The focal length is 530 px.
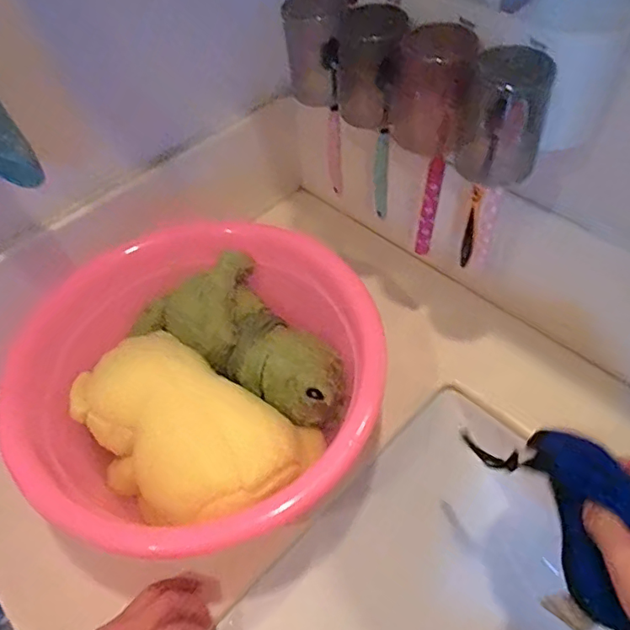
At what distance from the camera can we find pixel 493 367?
61.4 centimetres

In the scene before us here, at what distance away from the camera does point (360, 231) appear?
0.74 m

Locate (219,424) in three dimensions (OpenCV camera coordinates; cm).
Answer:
(-8.2, 9.3, 45.1)

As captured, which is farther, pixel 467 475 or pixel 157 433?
pixel 467 475

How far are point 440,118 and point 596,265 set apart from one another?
0.761ft

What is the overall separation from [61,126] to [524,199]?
1.601 ft

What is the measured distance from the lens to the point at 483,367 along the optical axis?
2.023ft

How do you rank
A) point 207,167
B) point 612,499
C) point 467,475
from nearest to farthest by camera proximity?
point 612,499, point 467,475, point 207,167

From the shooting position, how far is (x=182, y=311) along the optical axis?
0.54 metres

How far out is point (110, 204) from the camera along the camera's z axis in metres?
0.62

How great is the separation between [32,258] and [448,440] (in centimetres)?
51.2

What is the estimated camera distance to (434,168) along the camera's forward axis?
489 mm

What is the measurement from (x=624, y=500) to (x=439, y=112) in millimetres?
330

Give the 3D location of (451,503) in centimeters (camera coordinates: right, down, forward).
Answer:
(15.7, 21.7, 61.0)

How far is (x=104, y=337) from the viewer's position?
558 millimetres

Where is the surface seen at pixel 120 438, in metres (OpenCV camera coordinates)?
(-0.174, 0.111, 0.473)

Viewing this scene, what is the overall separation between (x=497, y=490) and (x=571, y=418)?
0.12 meters

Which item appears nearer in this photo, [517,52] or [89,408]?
[517,52]

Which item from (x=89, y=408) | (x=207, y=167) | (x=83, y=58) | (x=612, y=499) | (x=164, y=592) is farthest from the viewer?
(x=207, y=167)

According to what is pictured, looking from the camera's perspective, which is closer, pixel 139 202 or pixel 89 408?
pixel 89 408

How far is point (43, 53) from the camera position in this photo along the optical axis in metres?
0.50

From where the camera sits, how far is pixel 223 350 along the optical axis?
1.715ft

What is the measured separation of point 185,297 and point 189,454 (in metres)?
0.17
